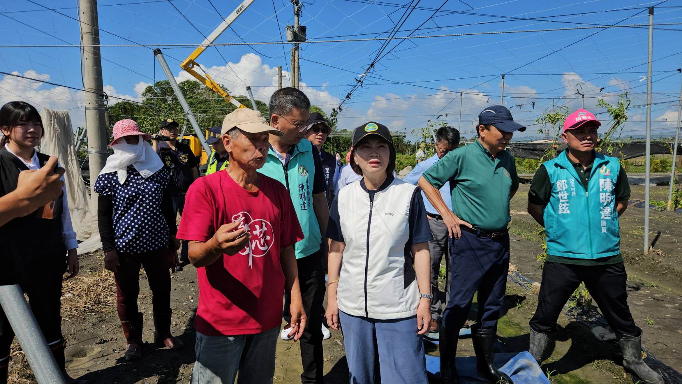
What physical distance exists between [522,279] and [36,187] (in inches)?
217

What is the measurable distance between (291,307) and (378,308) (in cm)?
47

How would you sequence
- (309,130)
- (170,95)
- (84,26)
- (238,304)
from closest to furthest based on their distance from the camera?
(238,304), (309,130), (84,26), (170,95)

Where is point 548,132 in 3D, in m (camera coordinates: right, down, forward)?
(2.27, -0.65, 4.22)

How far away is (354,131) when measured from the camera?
224 cm

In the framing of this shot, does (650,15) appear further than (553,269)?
Yes

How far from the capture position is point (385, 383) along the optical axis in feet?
6.85

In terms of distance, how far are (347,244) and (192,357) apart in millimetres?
2083

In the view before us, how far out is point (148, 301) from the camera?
4.56 m

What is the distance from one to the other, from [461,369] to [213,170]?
2789mm

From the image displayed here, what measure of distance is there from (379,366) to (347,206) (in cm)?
92

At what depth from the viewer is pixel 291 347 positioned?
3.62 metres

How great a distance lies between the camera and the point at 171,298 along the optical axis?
4680 mm

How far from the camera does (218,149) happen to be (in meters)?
4.10

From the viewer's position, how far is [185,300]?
15.3ft

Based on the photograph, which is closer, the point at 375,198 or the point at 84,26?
the point at 375,198

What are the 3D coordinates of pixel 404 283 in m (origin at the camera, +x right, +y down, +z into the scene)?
(0.35, 0.50, 2.11)

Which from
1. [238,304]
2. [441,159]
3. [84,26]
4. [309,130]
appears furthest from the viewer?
[84,26]

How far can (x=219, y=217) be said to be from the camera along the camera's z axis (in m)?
1.81

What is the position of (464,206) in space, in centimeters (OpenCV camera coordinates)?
(94, 11, 291)

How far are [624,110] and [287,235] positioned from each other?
11.5ft

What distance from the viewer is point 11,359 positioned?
3178mm

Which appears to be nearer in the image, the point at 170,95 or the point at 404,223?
the point at 404,223
